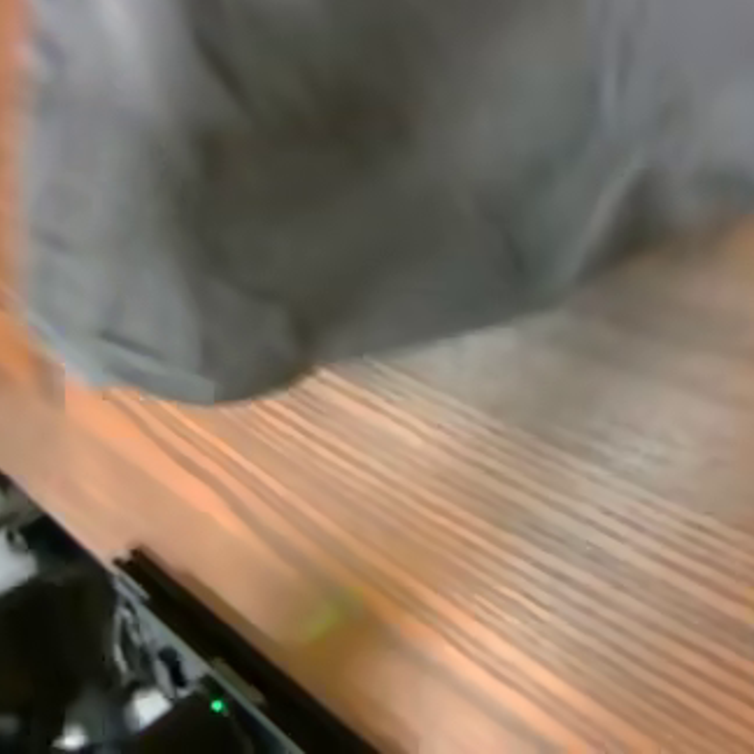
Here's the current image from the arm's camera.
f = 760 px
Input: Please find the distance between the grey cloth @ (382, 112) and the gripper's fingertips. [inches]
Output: approx 6.7 inches
